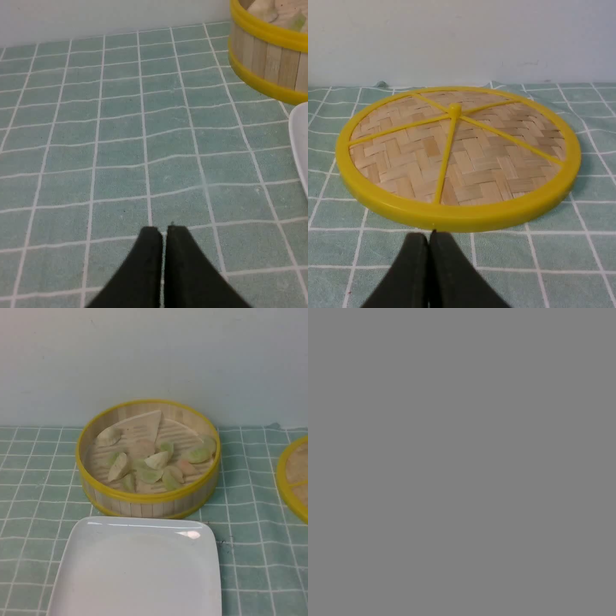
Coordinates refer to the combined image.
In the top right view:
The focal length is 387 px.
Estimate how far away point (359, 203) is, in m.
0.370
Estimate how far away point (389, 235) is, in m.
0.334
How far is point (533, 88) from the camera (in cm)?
55.5
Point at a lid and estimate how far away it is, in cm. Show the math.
Pixel: (459, 158)
Edge pixels: (336, 159), (581, 159)
Span in the image = 581 - 336 = 245 px
Actual span ≈ 24.5 cm
Depth = focal length × actual span / span in the image = 387 × 24.5 / 245 = 38.7 cm
